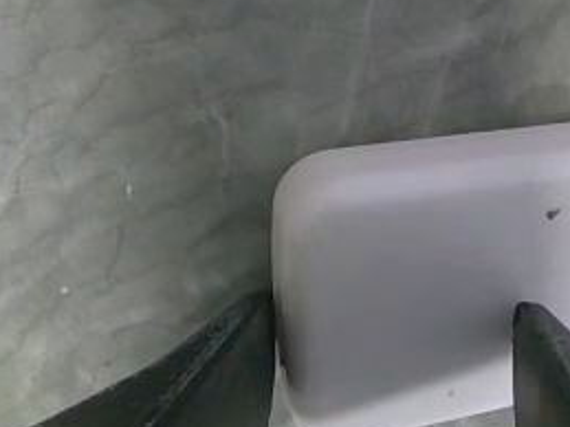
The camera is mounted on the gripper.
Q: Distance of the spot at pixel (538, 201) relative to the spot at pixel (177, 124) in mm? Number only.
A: 58
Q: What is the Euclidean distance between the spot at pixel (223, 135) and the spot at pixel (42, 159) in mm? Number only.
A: 27
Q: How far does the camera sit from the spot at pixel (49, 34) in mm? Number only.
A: 127
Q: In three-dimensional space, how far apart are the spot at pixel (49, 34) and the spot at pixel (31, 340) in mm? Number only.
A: 52
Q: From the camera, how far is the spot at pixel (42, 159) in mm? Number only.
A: 135
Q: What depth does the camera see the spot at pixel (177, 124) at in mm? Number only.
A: 137
